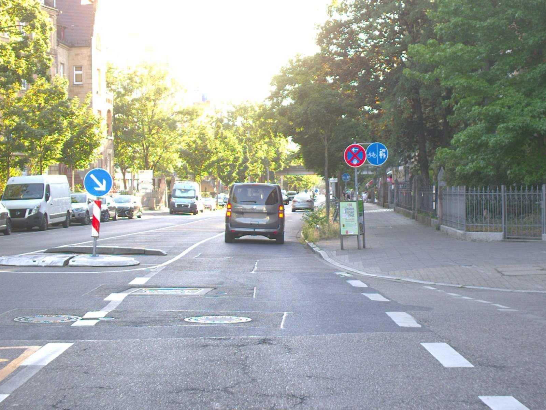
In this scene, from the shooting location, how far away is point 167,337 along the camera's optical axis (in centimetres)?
1227

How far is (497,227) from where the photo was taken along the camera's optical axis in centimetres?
3329

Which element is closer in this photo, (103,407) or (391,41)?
(103,407)

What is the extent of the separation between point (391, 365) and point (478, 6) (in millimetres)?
24711

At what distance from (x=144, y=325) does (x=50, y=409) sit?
5126mm

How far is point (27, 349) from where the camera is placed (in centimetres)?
1123

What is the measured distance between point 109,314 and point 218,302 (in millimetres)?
2032

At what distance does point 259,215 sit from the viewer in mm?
35528

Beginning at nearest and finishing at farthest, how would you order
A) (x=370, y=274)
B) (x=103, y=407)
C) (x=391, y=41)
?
(x=103, y=407)
(x=370, y=274)
(x=391, y=41)

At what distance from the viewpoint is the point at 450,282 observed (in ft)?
65.2

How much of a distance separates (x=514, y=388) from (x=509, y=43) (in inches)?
991

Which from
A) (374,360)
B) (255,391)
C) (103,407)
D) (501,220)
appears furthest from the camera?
(501,220)

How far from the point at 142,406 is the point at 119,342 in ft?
12.4

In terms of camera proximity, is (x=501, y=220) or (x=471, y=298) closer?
(x=471, y=298)

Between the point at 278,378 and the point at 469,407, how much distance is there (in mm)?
1896

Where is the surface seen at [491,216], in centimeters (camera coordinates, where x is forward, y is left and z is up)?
(3664, -685, -35)

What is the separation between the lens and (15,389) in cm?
910

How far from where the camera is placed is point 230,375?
31.6 feet

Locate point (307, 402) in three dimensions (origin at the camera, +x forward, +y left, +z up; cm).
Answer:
(846, -25, -142)

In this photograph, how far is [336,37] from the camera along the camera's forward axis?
47.0 meters

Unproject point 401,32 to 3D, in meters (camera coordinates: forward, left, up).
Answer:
(40.27, -4.43, 5.91)

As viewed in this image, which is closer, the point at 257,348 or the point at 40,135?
the point at 257,348

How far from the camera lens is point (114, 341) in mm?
12052
